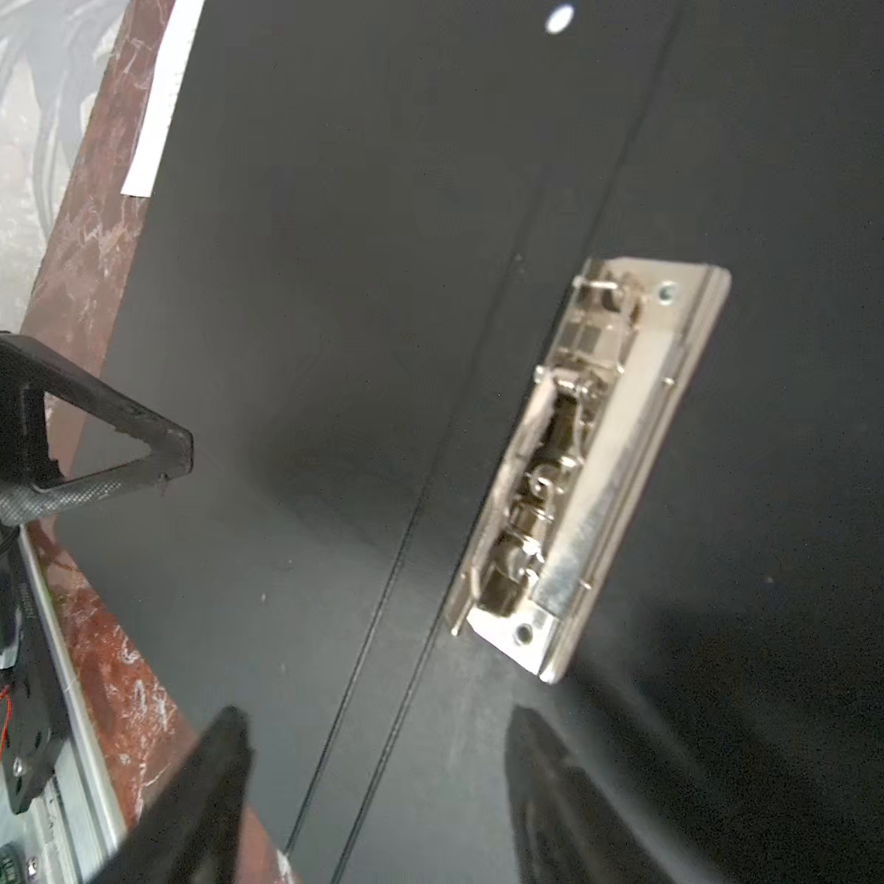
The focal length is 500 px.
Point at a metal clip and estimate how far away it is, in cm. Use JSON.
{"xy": [613, 373], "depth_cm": 12.4}
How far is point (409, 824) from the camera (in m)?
0.143
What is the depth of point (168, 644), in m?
0.234
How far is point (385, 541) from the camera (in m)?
0.162
